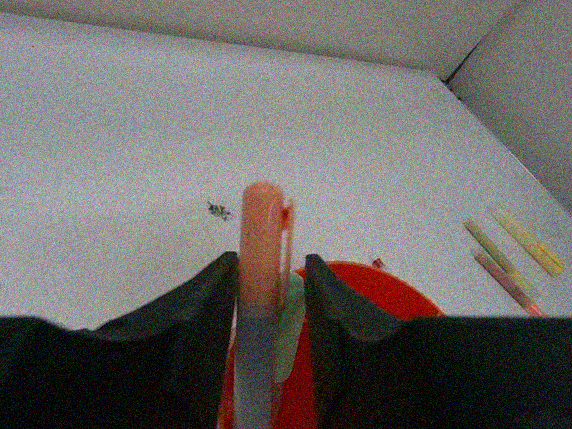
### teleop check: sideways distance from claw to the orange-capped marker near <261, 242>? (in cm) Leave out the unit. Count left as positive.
+0.2

